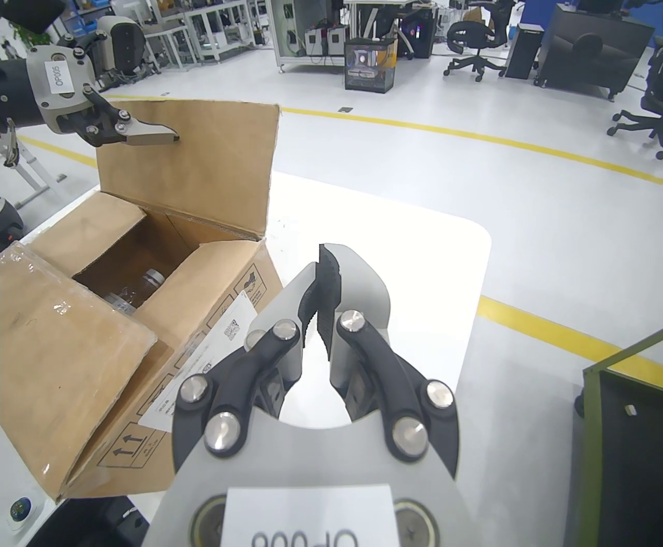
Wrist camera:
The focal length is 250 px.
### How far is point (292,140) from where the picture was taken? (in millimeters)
2012 millimeters

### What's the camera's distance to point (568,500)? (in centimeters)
59.4 centimeters

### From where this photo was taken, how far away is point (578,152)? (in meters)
1.581 meters

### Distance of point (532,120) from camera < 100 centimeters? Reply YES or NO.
NO

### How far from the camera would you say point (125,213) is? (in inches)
12.2 inches

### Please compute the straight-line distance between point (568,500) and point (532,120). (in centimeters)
250.1 centimeters

